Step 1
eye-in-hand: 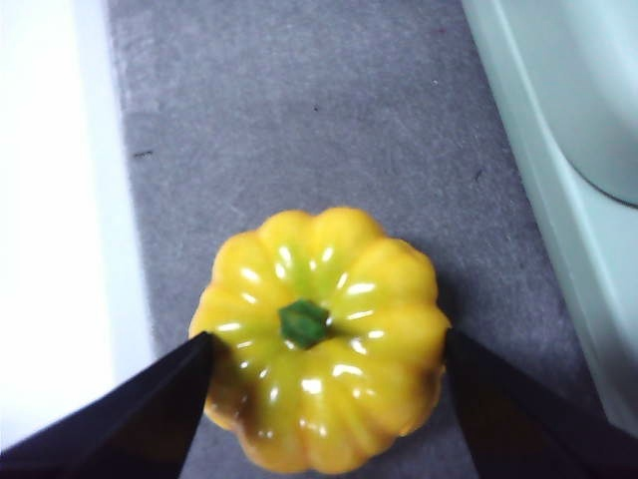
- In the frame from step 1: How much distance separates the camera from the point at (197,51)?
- 20.0 centimeters
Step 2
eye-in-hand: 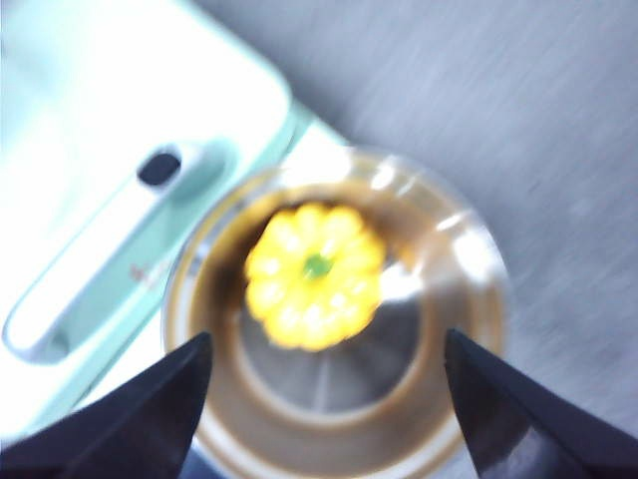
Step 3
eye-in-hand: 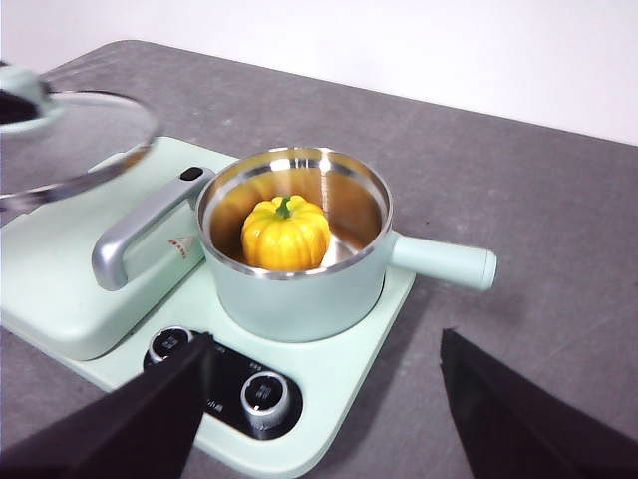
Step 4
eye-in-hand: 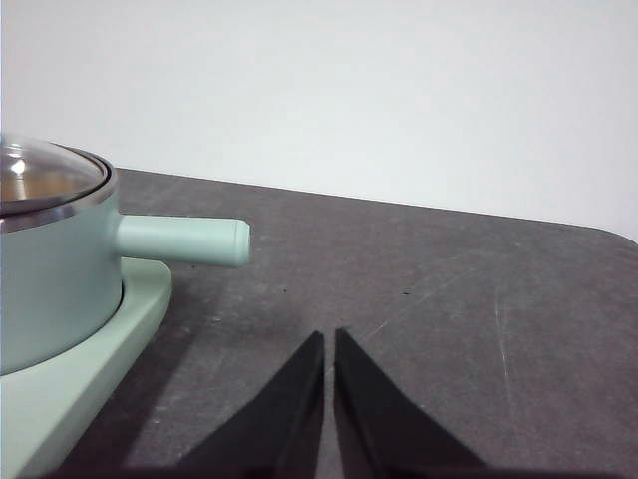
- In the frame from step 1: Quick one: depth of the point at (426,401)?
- 11.1 centimeters
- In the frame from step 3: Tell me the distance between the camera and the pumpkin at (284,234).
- 38.4 centimeters
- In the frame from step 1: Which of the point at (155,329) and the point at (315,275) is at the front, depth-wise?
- the point at (315,275)
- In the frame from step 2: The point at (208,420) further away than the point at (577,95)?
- no
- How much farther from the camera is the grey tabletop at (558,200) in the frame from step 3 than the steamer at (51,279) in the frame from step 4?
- 33.3 centimeters
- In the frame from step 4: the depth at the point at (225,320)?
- 39.2 centimeters
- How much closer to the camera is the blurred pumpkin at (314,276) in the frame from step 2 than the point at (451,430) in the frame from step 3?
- 12.8 centimeters
